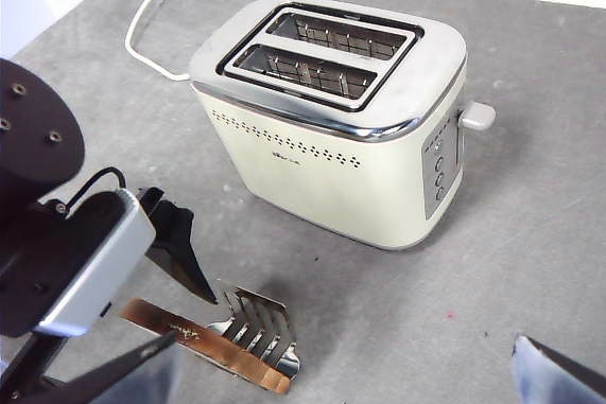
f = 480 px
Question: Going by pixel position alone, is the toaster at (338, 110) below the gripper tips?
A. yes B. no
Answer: B.

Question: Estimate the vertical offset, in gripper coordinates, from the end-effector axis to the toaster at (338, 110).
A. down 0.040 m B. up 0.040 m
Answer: B.

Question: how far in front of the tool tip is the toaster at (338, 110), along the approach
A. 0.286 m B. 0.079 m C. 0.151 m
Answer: A.

